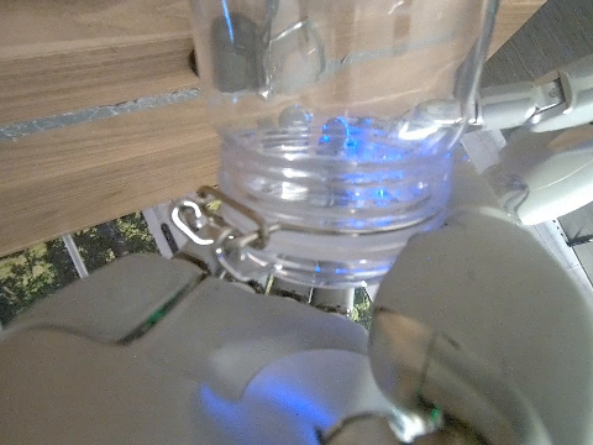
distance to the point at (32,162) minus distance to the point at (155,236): -19.6 cm
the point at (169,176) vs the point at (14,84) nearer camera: the point at (14,84)
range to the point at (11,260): 50.0 cm
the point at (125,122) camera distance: 36.2 cm
